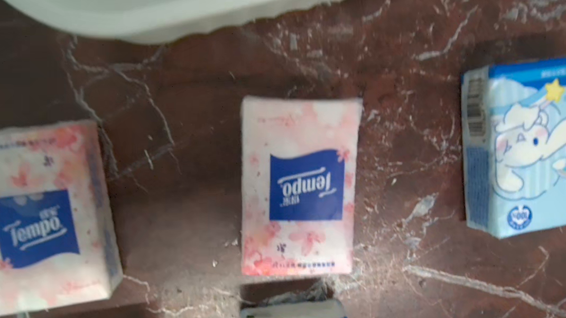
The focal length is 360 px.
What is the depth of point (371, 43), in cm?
17.6
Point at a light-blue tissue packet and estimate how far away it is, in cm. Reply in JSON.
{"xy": [533, 104], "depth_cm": 15.6}
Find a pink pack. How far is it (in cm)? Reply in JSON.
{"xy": [33, 179], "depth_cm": 14.8}
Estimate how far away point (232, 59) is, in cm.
17.4
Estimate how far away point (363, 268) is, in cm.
19.3
